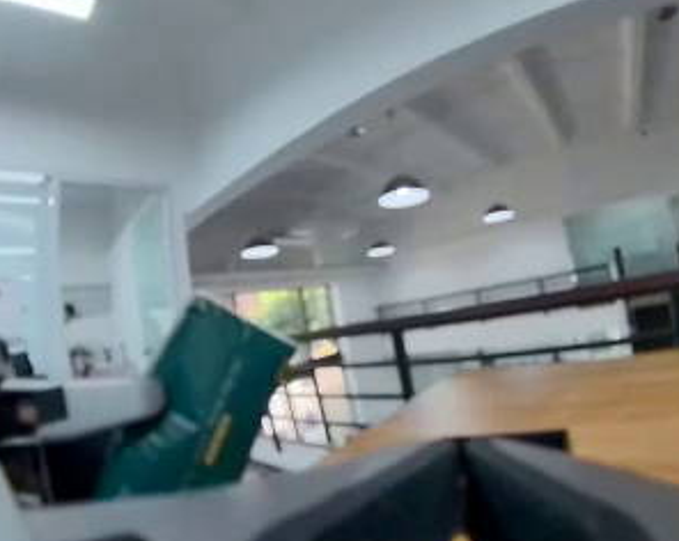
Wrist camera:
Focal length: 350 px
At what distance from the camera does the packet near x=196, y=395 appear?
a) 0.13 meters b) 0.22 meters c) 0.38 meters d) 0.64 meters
b) 0.22 meters
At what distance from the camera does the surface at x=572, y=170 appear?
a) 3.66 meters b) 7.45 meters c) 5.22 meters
c) 5.22 meters
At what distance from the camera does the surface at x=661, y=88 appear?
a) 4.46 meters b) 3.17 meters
b) 3.17 meters
